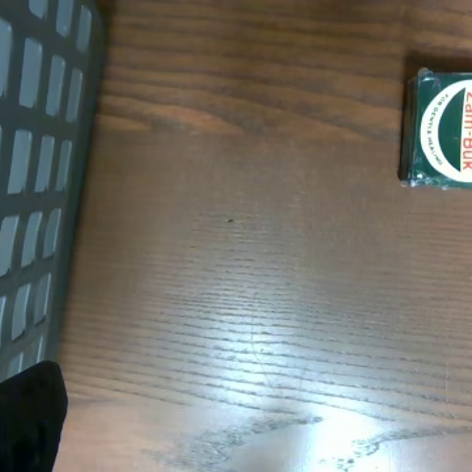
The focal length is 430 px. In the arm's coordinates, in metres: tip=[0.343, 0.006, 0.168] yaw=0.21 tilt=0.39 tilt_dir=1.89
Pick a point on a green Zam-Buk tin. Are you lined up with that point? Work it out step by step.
Green Zam-Buk tin: pixel (466, 117)
Where the gripper would land: (277, 270)
Gap right in the picture: about 0.103 m
Gap up in the picture: about 0.090 m
Picture right, in the arm's axes = (cos(yaw), sin(yaw)) = (cos(0.21), sin(0.21)) = (0.978, 0.208)
Picture up, in the arm's axes = (-sin(yaw), cos(yaw)) = (-0.208, 0.978)
Move = gap right * picture right + gap up * picture up = 0.103 * (0.978, 0.208) + 0.090 * (-0.208, 0.978) = (0.082, 0.109) m
Target = tip + move = (0.343, 0.006) + (0.082, 0.109) = (0.425, 0.115) m
Length of the move = sqrt(0.082^2 + 0.109^2) = 0.136 m
Lined up (within 0.02 m)? 0.136 >= 0.02, so no
